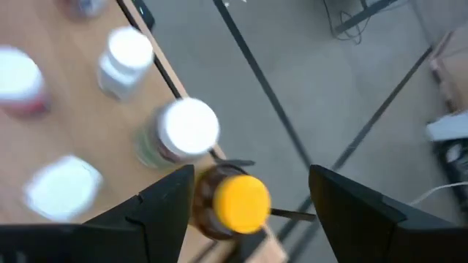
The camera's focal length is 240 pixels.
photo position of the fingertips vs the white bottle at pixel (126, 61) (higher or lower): lower
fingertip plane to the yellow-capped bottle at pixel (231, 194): 0.06 m
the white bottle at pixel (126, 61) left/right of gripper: left
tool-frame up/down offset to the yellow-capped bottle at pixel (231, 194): down 0.06 m
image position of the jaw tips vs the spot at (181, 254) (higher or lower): higher
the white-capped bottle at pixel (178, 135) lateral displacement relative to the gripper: left 0.06 m
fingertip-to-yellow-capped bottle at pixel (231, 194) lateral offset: left 0.01 m
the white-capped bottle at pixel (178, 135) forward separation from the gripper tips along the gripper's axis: 0.09 m
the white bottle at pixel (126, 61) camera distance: 0.22 m
